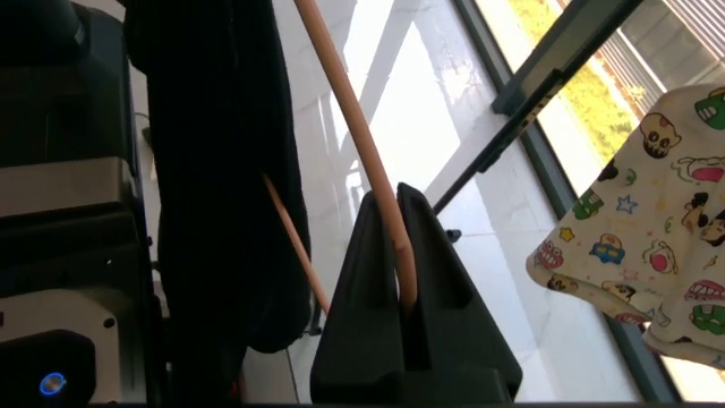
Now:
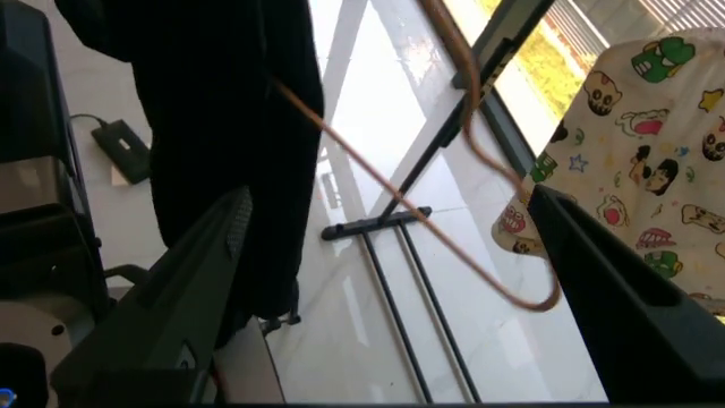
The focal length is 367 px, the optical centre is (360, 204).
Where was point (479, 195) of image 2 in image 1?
[511, 221]
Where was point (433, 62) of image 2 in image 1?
[472, 85]
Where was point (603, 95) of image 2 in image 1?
[660, 138]
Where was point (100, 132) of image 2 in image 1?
[148, 131]
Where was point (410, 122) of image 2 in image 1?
[444, 145]
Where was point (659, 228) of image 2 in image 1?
[712, 280]
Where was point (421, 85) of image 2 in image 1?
[457, 105]
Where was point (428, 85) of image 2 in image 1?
[466, 107]
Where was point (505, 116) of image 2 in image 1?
[542, 144]
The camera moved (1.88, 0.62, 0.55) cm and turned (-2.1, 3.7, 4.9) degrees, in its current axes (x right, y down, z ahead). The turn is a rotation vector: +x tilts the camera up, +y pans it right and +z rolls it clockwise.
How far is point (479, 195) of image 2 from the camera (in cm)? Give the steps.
Match in image 1: (511, 221)
Lens distortion: small
Corrected for the turn = (511, 221) rotated by (2.1, -3.7, -4.9) degrees = (484, 196)
Parallax in x = 484 − 479 = 5 px, too small to triangulate
Depth ≈ 152.4 cm
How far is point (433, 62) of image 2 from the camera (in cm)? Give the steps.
Match in image 1: (472, 85)
Lens distortion: small
Corrected for the turn = (472, 85) rotated by (2.1, -3.7, -4.9) degrees = (437, 64)
Parallax in x = 437 − 433 = 4 px, too small to triangulate
Depth ≈ 183.4 cm
